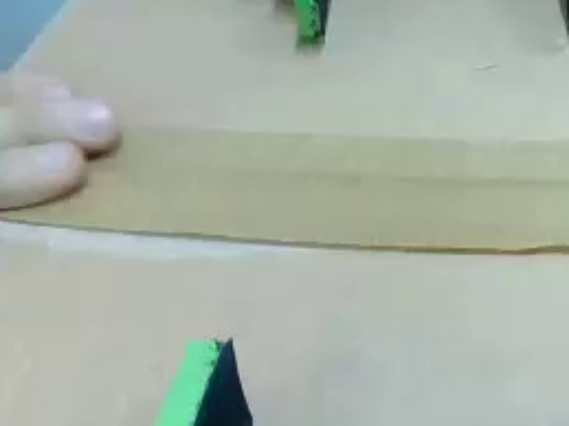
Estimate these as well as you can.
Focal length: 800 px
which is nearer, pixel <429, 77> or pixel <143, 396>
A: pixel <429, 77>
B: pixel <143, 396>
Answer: B
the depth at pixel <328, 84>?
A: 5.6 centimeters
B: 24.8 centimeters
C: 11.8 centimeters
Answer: B
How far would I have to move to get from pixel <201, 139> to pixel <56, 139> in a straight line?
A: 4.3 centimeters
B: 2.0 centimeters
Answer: A
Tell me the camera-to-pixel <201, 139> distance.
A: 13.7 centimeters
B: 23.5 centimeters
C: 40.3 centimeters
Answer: B
